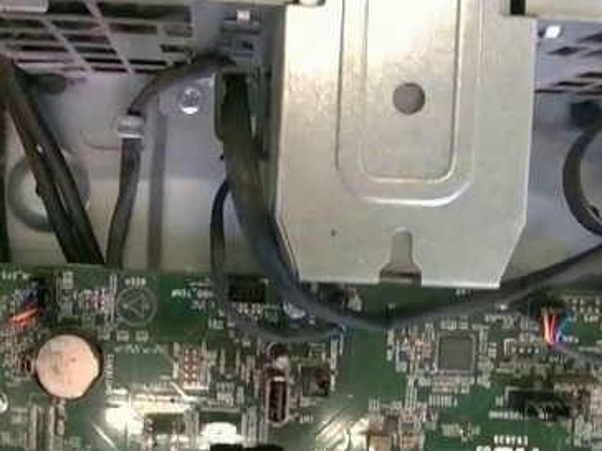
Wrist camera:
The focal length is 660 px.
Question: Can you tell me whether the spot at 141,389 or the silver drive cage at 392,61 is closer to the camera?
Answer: The silver drive cage at 392,61

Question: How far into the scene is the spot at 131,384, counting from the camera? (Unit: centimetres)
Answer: Approximately 20.4 cm

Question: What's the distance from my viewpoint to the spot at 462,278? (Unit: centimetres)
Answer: Approximately 13.2 cm

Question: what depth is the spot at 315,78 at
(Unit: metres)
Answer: Approximately 0.126 m

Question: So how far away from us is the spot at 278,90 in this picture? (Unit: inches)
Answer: Approximately 5.0 in

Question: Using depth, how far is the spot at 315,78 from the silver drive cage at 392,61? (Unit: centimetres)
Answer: Approximately 1.5 cm

